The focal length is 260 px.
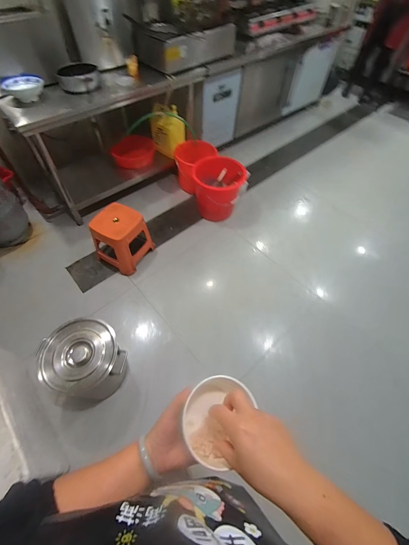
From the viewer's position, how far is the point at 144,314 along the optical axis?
1.48 m

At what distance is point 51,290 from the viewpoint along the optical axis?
1.46 meters

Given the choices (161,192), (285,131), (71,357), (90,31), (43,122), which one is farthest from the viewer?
(285,131)

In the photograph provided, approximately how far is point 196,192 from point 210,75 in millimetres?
755

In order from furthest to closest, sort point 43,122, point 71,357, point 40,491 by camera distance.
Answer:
point 43,122
point 71,357
point 40,491

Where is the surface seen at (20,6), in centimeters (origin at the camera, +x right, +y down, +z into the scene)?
(-94.4, -137.0, 121.1)

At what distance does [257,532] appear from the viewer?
0.864 feet

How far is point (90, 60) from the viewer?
142.8cm

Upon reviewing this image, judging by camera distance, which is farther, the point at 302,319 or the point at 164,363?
the point at 302,319

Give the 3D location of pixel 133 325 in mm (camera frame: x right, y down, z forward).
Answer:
(-393, 290, 1429)

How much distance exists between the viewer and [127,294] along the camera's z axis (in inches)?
59.93

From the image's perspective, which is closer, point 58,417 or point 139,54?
point 58,417

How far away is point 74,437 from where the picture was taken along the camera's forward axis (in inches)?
44.30

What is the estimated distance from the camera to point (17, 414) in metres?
0.94

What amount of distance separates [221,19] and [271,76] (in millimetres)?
593

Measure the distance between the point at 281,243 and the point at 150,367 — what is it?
45.59 inches

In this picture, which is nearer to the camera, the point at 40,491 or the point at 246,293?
the point at 40,491

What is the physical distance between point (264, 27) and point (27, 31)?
1.64m

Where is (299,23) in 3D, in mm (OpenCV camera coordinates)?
(761, -1989, 1954)

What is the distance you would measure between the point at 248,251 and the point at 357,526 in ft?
5.26

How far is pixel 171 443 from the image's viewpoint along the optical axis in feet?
1.28

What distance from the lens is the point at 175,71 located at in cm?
142.4

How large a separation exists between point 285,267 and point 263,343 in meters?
0.54
